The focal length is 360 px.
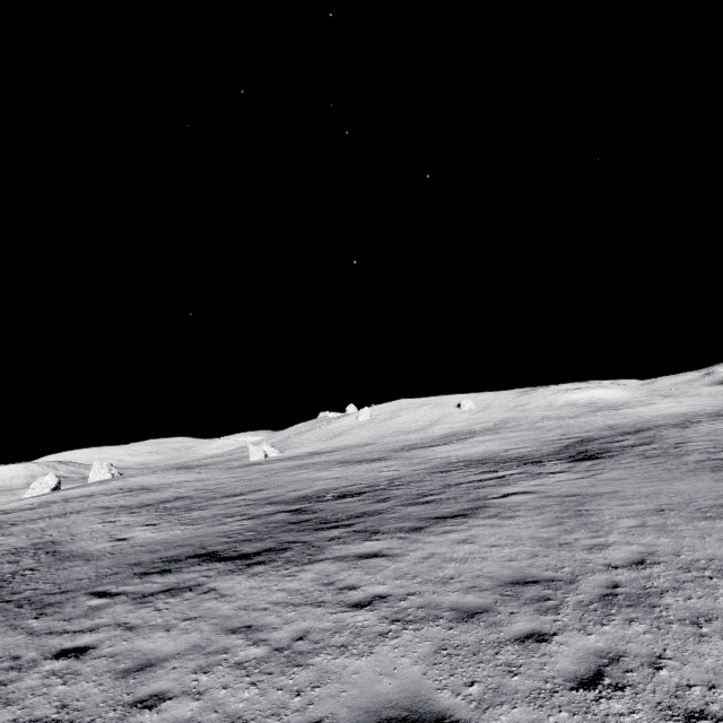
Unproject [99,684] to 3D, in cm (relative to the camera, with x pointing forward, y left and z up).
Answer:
(594, 430, -530)

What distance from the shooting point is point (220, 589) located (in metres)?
9.34

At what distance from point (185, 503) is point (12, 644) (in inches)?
841

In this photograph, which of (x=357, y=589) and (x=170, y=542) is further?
(x=170, y=542)

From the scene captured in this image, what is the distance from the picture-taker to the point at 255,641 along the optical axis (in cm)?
658

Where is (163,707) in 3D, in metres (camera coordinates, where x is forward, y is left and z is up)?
(5.15, 2.83, -4.93)

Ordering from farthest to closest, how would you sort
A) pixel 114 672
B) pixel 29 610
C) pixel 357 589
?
pixel 29 610 > pixel 357 589 > pixel 114 672

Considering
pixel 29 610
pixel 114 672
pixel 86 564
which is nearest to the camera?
pixel 114 672

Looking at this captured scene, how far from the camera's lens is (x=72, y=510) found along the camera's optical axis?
32438 mm

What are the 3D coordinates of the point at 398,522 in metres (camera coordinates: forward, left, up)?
(13.33, -1.35, -5.94)

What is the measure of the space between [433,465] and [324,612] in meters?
22.5

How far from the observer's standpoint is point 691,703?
399 centimetres

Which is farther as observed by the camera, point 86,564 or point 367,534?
point 86,564

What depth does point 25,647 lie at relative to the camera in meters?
7.59

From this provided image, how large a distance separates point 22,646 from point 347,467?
2971cm

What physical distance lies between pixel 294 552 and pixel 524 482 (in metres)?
11.3

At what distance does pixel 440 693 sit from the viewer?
4680 millimetres

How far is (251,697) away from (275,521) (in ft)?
39.7

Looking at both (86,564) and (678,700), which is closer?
(678,700)

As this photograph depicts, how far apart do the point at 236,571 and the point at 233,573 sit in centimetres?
16

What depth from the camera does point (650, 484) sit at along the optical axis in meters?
13.5

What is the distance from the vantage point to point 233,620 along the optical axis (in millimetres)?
7492

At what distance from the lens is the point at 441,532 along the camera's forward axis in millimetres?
11375
